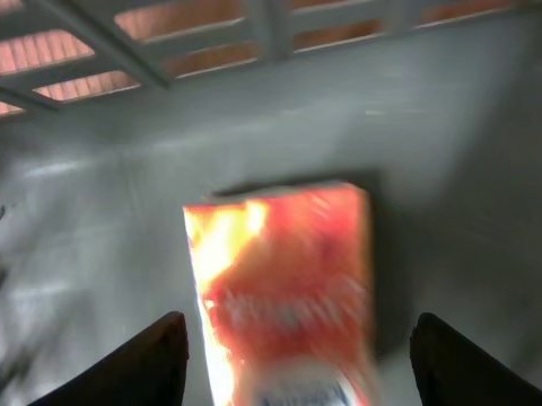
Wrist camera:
Depth-wise, how much farther is the spot at <378, 78> than the spot at <243, 280>?
=> Roughly 2.0 centimeters
Depth-wise, how much farther is the spot at <504, 332> than the spot at <224, 321>?
=> Roughly 2.4 centimeters
Depth-wise, how much farther is the spot at <51, 346> than the spot at <186, 40>?
=> Roughly 5.4 centimeters
Quick one: depth of the spot at <529, 306>?
=> Roughly 12.9 centimeters
How far off is the spot at <504, 332> from the spot at <378, 78>?
=> Roughly 10.5 centimeters
